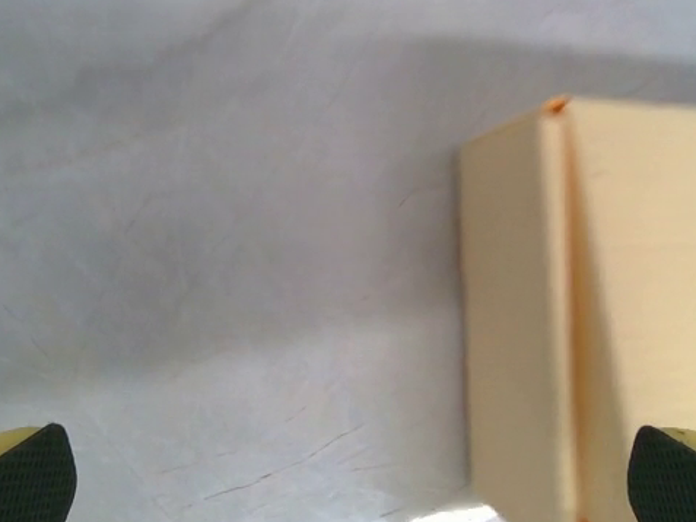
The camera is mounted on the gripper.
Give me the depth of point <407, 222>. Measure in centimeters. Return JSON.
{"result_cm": 16.2}
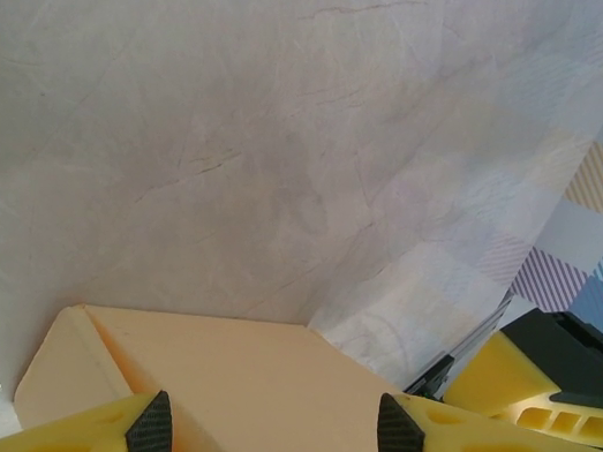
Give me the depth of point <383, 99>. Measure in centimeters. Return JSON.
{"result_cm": 20.0}
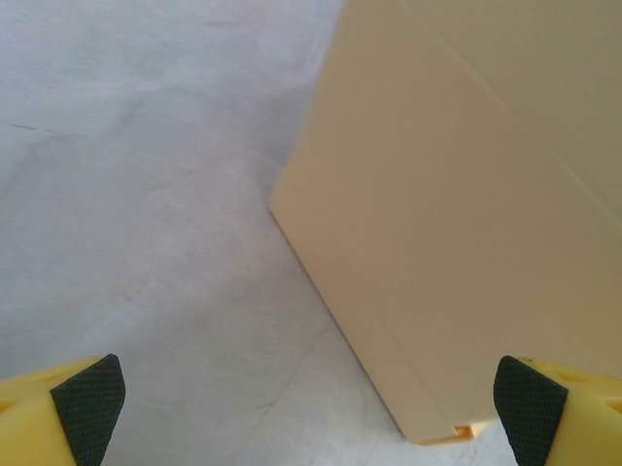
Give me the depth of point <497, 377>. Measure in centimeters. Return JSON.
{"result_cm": 9.2}
